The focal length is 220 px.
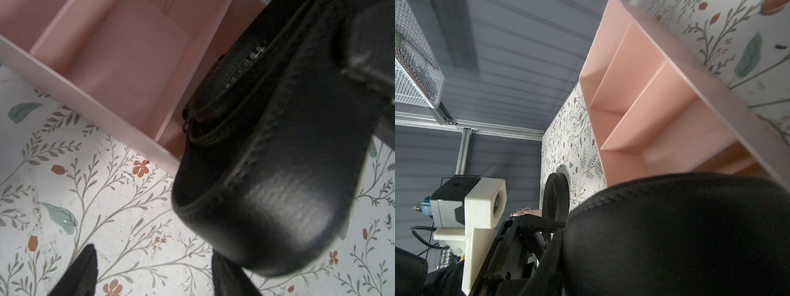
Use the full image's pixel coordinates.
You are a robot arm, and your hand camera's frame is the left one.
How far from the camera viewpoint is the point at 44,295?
0.466 ft

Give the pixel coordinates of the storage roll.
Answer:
[78, 100]

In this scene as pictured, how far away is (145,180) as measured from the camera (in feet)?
0.589

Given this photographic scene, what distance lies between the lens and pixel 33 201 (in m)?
0.139

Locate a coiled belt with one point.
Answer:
(262, 180)

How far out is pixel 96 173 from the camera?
161 millimetres

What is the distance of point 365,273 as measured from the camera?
0.297m

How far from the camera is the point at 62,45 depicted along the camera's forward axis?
0.122 m

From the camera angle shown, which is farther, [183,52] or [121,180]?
[183,52]

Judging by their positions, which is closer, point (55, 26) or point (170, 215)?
point (55, 26)

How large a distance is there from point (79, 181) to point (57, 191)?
17 millimetres

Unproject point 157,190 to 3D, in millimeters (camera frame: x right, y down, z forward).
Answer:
(-36, 33, 184)

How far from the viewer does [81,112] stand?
14.5 cm

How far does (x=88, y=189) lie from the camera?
0.517 ft

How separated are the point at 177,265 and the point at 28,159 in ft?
0.475

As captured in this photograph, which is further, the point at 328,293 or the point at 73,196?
the point at 328,293

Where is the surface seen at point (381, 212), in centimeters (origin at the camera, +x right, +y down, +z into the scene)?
(21.3, 7.0, 31.6)

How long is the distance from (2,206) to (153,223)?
0.113 m

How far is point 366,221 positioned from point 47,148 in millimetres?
349
